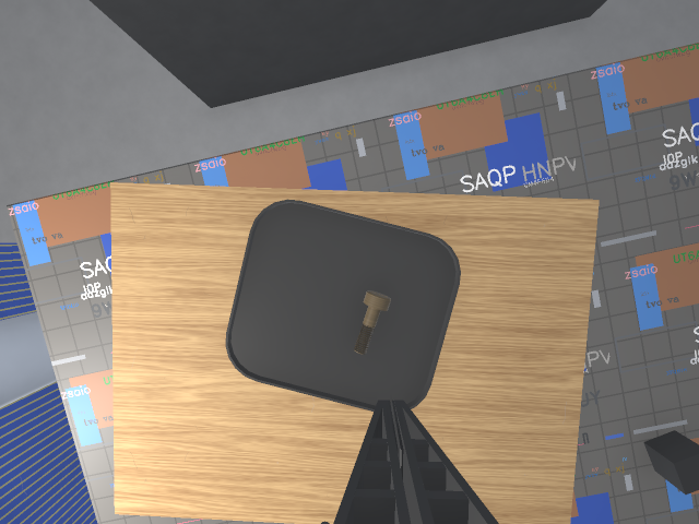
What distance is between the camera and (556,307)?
313 millimetres

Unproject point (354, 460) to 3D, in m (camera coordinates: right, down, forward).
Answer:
(0.005, 0.191, 0.328)

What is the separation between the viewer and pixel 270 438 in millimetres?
328

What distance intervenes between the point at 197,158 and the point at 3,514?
2.712ft

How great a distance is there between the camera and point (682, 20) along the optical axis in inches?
36.62

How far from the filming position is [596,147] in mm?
305

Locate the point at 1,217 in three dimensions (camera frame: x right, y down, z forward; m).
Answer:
(-1.028, -0.131, 1.007)

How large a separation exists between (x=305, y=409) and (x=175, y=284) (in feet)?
0.559

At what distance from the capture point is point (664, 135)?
0.995 ft

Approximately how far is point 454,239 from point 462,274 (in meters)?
0.033

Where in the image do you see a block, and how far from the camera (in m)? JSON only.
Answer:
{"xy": [675, 460], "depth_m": 0.295}

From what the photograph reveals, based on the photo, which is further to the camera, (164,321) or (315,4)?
(315,4)

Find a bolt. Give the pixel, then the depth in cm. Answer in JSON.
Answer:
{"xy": [370, 319], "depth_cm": 29.7}

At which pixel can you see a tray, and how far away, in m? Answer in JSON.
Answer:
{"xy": [324, 310], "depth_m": 0.315}

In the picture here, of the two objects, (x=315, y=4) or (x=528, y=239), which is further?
(x=315, y=4)

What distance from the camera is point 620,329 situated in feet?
1.038

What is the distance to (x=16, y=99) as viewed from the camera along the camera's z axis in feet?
3.221

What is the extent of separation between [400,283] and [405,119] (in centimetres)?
14.8

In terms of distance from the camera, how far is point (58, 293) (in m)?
0.325

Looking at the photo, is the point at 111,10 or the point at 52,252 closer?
the point at 52,252
